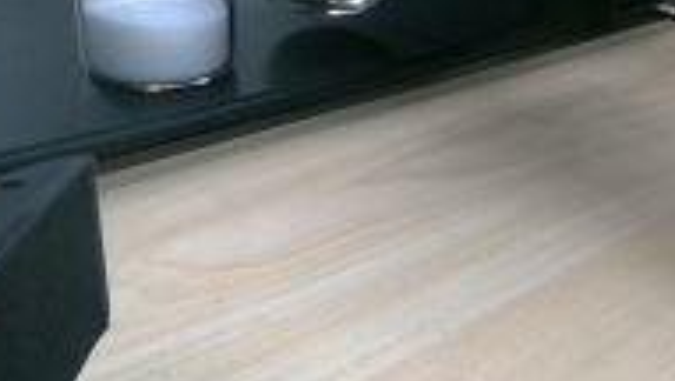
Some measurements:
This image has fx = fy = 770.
(1) The point at x=157, y=273 farther than the point at x=8, y=195 by?
Solution: approximately 4.8 inches
(2) Tell me if the point at x=33, y=227 is beyond 6 inches from the camera. Yes or no?
Solution: no
(3) Is the point at x=588, y=238 nearer the camera than the point at x=528, y=142 is? Yes or no?
Solution: yes
(4) ok so the point at x=390, y=100 and the point at x=447, y=262, which one is further away from the camera in this shot
Solution: the point at x=390, y=100
(5) Measure how far the point at x=528, y=142 and the point at x=157, y=273 are from each other.
Solution: approximately 5.6 inches
